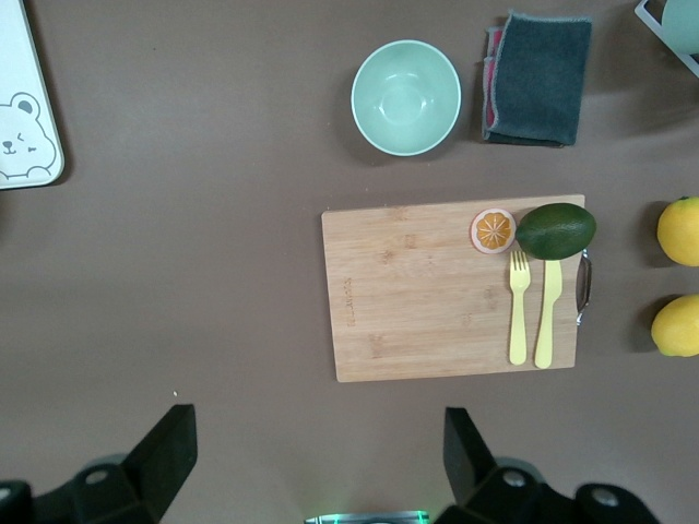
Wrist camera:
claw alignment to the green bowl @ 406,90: 3 inches right; 9 inches up
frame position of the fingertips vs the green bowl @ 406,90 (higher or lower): lower
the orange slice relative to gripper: 8 inches right; 3 inches up; 15 inches forward
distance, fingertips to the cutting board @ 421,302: 16 inches
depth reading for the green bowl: 19 inches
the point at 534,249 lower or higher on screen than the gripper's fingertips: higher
